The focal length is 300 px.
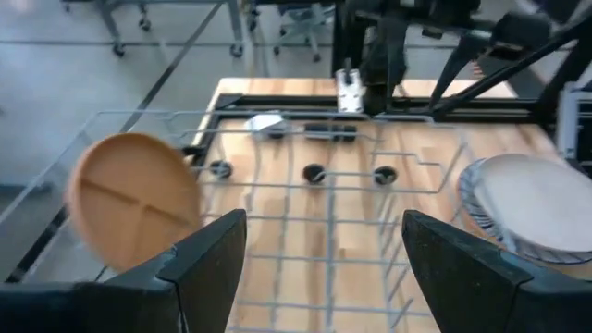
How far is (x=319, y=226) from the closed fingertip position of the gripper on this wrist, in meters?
0.401

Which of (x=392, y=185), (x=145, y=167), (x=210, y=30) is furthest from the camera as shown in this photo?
(x=210, y=30)

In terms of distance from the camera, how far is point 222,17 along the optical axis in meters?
3.202

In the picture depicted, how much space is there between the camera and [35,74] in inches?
97.50

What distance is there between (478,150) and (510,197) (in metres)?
0.130

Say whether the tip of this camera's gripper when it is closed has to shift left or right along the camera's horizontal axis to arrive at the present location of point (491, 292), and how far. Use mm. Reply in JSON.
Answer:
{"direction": "right", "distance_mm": 32}

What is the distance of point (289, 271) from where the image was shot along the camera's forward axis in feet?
1.476

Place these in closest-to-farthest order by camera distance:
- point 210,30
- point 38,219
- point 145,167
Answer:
1. point 145,167
2. point 38,219
3. point 210,30

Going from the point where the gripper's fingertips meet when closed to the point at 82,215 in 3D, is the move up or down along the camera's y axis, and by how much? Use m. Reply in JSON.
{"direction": "down", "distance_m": 0.027}

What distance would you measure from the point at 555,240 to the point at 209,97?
7.098 feet

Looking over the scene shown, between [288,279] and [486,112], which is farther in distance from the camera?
[486,112]

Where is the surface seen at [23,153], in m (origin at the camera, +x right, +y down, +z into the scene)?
(-1.719, -0.101, 1.851)

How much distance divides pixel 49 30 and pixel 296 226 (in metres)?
3.878

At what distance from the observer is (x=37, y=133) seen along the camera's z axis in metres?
1.972

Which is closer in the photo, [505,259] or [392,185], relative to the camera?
[505,259]

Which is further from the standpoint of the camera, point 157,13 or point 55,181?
point 157,13

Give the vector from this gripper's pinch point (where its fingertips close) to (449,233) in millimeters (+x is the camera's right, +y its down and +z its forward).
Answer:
(32, -1, -26)

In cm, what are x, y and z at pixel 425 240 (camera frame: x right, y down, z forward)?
(3.8, 2.1, 9.0)

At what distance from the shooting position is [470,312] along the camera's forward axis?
7.1cm

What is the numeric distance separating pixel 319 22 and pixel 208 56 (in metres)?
1.046

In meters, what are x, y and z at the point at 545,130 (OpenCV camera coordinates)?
(0.536, -0.084, 0.644)

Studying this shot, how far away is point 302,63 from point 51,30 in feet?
8.726

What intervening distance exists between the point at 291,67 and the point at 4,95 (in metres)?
2.225

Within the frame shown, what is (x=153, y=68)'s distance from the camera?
2522mm

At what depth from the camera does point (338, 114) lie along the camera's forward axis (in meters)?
0.648

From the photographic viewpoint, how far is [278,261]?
18.16 inches

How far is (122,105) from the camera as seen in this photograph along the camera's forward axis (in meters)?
2.172
